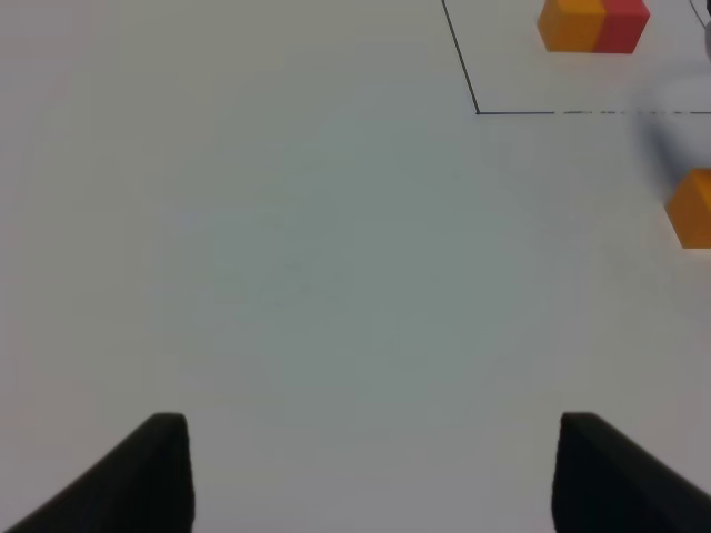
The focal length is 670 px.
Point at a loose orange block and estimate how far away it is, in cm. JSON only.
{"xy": [691, 207], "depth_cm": 38.1}
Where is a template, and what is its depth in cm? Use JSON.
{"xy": [511, 83], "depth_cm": 46.8}
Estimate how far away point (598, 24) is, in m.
0.484
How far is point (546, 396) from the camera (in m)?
0.322
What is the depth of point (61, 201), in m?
0.372
